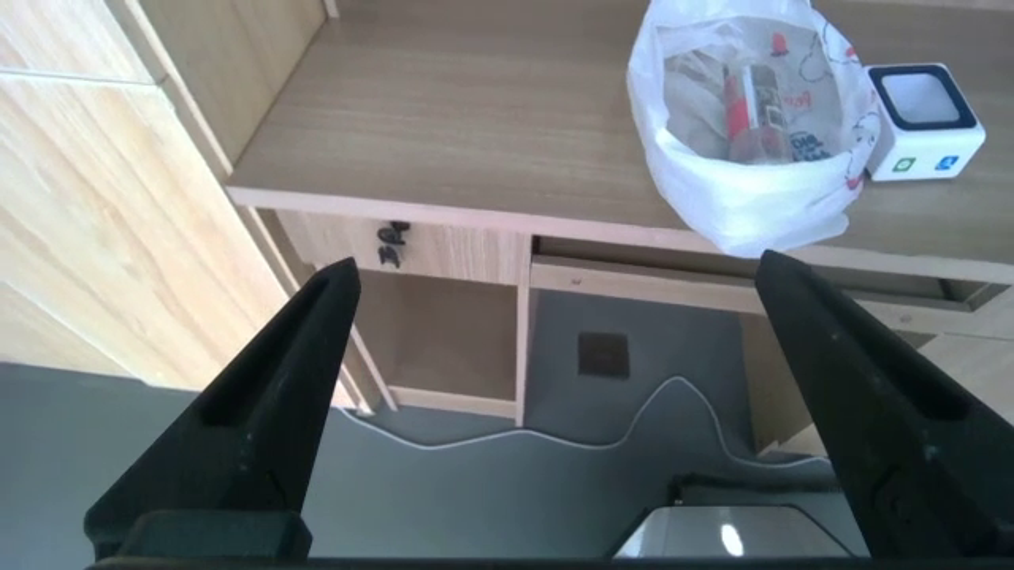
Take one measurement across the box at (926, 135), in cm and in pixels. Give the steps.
Physical size ≈ 11.5 cm
Edge pixels: (926, 65), (926, 178)
Apparent size = 178 - 65 = 113 px
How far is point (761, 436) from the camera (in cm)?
100.6
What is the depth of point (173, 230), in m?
0.582
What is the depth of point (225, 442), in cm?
7.9
